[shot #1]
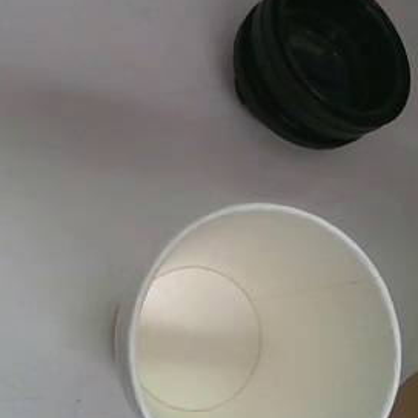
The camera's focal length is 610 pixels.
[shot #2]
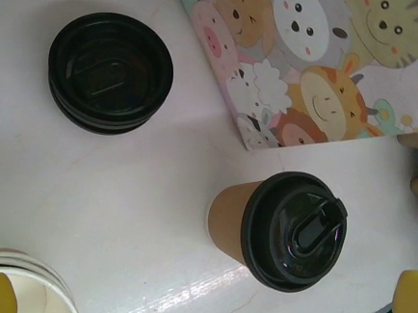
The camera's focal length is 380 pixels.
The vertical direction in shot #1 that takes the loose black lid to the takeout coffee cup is down.
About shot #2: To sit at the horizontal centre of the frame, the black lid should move right.
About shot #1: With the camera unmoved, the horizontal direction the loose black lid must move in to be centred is left.
